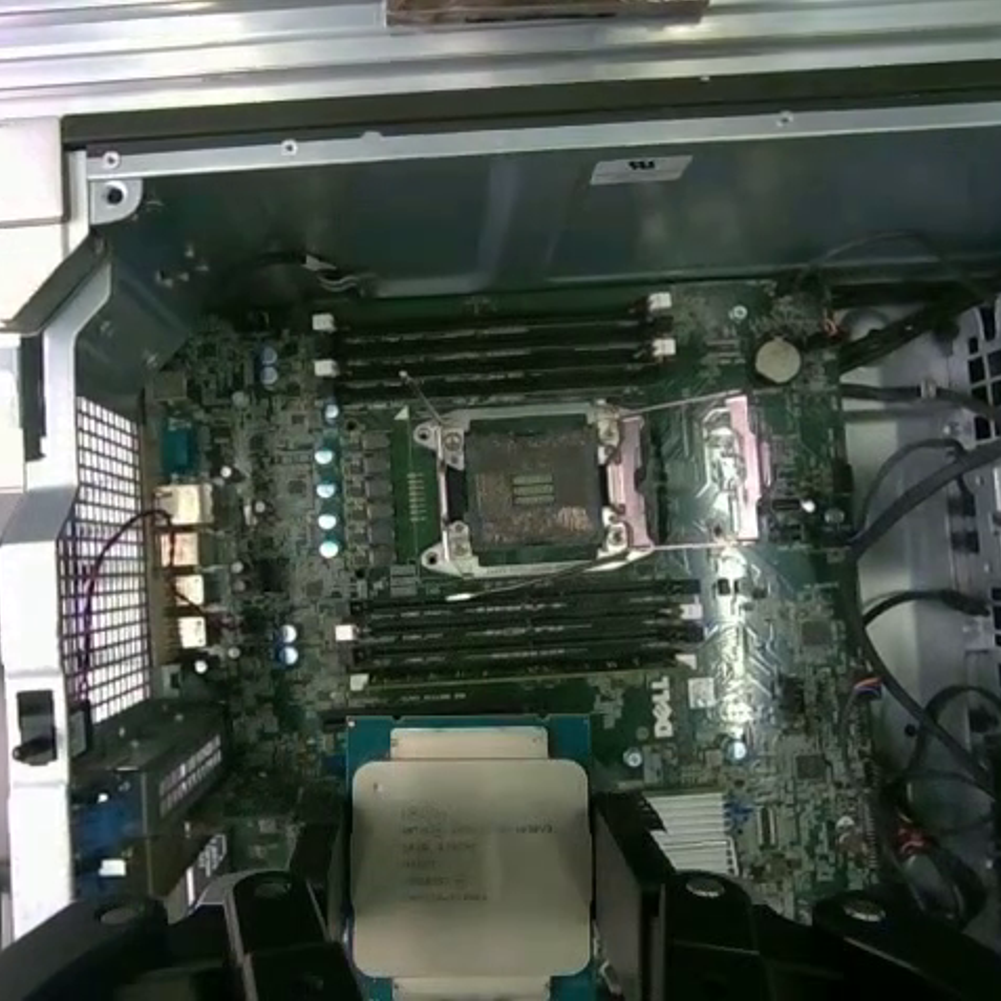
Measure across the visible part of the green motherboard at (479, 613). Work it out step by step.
Actual size ≈ 28.5 cm
Edge pixels: (206, 631), (844, 589)
Apparent size = √((844 − 206)² + (631 − 589)²) = 639 px
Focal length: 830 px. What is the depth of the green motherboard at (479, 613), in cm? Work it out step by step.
Distance from the camera = focal length × actual size / apparent size = 830 × 28.5 / 639 = 37.0 cm
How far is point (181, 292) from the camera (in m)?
0.312
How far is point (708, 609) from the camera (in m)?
0.370
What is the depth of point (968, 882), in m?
0.354
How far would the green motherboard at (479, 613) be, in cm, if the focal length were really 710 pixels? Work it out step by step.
Distance from the camera = focal length × actual size / apparent size = 710 × 28.5 / 639 = 31.7 cm
